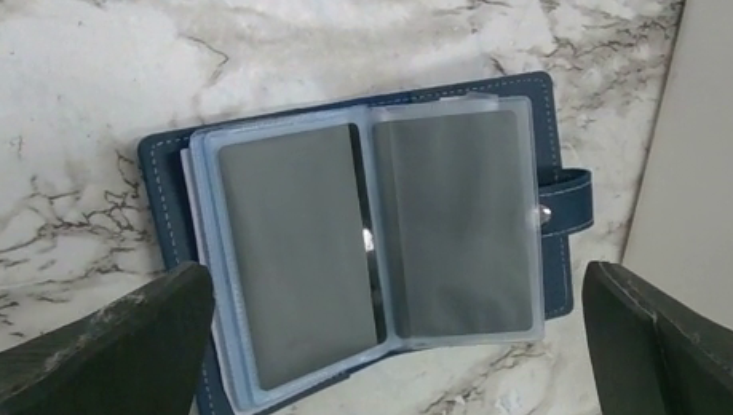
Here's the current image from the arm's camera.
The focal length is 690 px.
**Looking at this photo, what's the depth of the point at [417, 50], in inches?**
around 10.8 inches

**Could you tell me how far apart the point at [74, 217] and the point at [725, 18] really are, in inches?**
around 12.0 inches

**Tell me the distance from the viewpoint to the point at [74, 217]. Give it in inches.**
around 8.6 inches

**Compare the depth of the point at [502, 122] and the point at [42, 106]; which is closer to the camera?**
the point at [42, 106]

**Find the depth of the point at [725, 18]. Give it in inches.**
around 12.8 inches

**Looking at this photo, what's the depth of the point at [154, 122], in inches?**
around 9.0 inches

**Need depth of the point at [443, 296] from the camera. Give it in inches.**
around 10.4 inches

